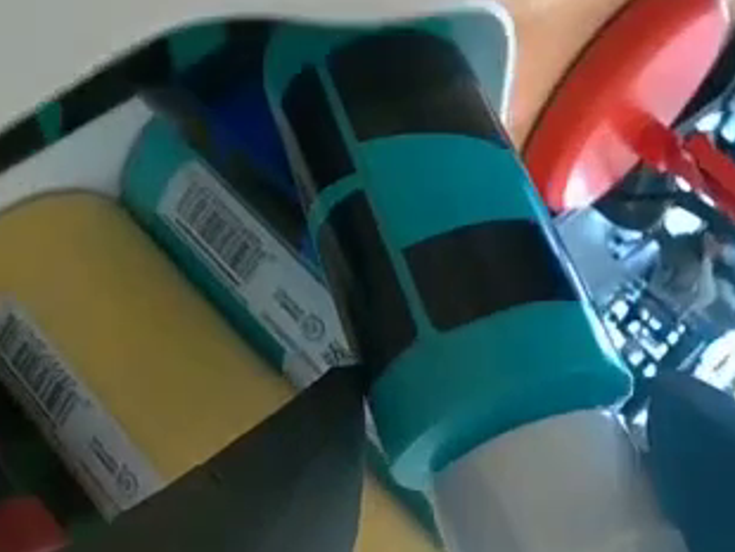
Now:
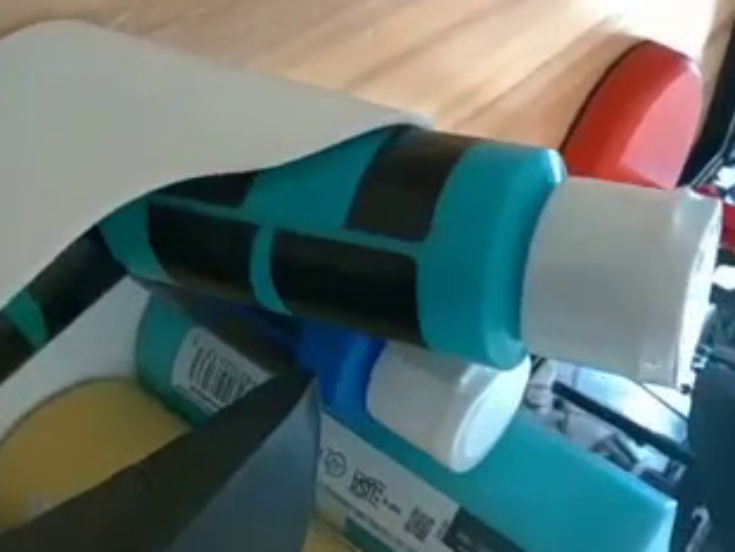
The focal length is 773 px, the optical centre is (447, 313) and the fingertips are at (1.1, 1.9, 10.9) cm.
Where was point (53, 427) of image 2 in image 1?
[31, 231]
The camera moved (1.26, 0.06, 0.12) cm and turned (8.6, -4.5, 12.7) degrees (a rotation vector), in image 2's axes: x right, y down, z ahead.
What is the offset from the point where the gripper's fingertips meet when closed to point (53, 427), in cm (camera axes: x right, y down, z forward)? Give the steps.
Same point in image 1: (31, 231)
Lens distortion: small
With the camera's turn undone = (31, 231) rotated by (-8.6, 4.5, -12.7) degrees = (110, 431)
Parallax in x = 110 − 53 = 57 px
Pixels from centre = 110 − 447 = -337 px
Depth = (focal length × move right − pixels from centre × move ahead) ÷ parallax = (773 × 1.26 − (-337) × 0.12) ÷ 57 = (973.98 − (-40.44)) ÷ 57 = 1014.42 ÷ 57 = 17.8 cm
Right of the camera = (x − centre x) × depth ÷ focal length = (53 − 447) × 17.8 ÷ 773 = -9.1 cm
Down from the camera = (y − centre y) × depth ÷ focal length = (427 − 313) × 17.8 ÷ 773 = 2.6 cm
Offset = (right, down, depth) − fingertips = (-9.1, 2.6, 17.8) − (1.1, 1.9, 10.9) = (-10.2, 0.7, 6.9) cm
Would closing now pinch that exact spot? no
